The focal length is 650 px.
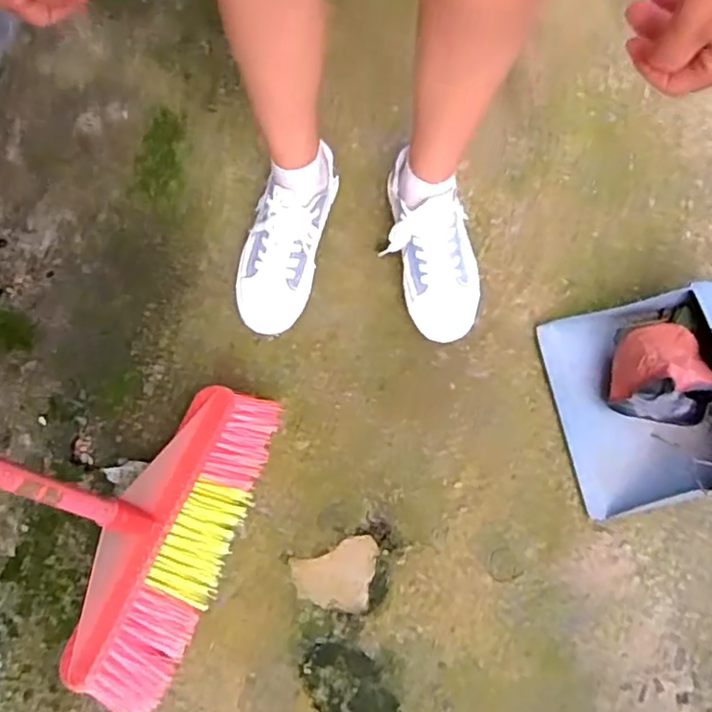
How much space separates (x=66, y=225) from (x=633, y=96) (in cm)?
81.5

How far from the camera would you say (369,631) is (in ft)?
2.365

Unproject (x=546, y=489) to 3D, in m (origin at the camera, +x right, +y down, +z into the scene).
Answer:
(0.225, 0.157, 0.769)

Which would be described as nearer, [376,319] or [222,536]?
[222,536]

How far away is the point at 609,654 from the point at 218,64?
3.030 ft

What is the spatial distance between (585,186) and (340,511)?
0.556 meters

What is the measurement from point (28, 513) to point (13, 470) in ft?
0.849

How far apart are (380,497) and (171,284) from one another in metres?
0.382

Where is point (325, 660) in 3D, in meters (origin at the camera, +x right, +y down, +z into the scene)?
(-0.033, 0.333, 0.713)

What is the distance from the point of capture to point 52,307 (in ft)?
2.682

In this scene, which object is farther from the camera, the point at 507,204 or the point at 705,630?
the point at 507,204

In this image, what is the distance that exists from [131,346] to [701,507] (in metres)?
0.710

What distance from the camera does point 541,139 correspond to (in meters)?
0.949

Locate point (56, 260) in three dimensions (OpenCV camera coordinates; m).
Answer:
(-0.386, -0.123, 0.839)

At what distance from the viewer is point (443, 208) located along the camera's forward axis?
81.1 centimetres

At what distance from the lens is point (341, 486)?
0.775m

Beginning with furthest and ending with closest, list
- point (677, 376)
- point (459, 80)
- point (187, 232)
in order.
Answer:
point (187, 232), point (677, 376), point (459, 80)

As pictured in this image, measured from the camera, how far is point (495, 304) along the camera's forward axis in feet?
2.791

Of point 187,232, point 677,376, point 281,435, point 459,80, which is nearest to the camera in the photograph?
point 459,80

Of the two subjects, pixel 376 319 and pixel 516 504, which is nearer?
pixel 516 504

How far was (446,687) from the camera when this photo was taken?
2.305ft

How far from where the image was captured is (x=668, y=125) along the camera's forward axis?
0.934m

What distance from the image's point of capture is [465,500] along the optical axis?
0.768 metres
